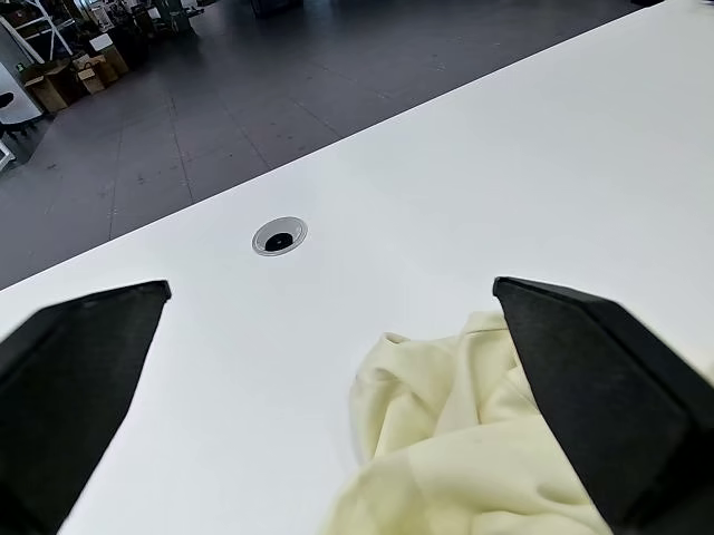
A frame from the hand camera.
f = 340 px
For point <579, 425> and point <267, 275>, whose distance to the camera is larger? Format: JSON

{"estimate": "point <267, 275>"}

Compute the depth of point <571, 428> in camera coordinates. Answer in inches. No need to be exact. Format: JSON

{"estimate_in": 3}

how far away is point <586, 301> from the camera in this shot
Answer in inches. No need to be exact. Format: JSON

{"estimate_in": 3}

